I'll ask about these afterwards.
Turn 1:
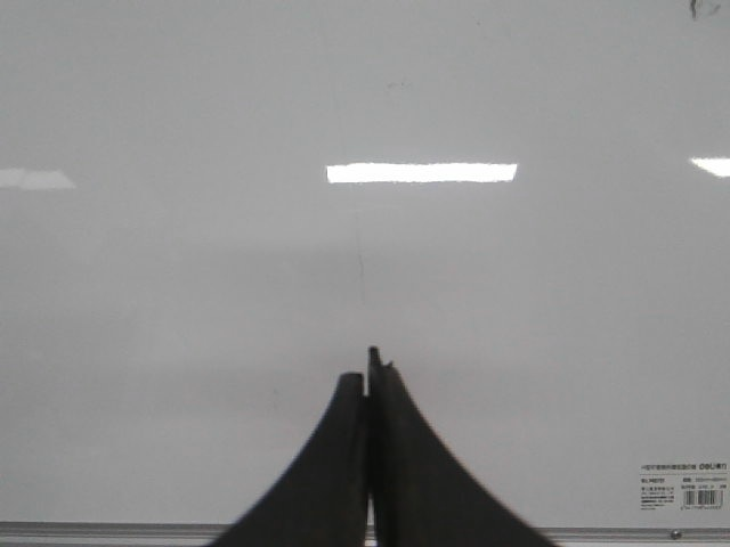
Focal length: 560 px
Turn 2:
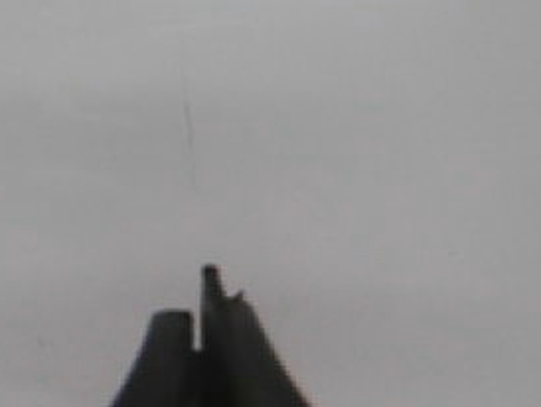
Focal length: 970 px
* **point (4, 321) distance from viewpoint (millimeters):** 321
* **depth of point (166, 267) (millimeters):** 320
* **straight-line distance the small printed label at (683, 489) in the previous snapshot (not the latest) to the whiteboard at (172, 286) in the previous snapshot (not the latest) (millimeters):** 317
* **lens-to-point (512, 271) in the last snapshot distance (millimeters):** 328
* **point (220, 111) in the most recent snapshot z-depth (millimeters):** 310
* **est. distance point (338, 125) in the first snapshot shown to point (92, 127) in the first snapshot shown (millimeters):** 133
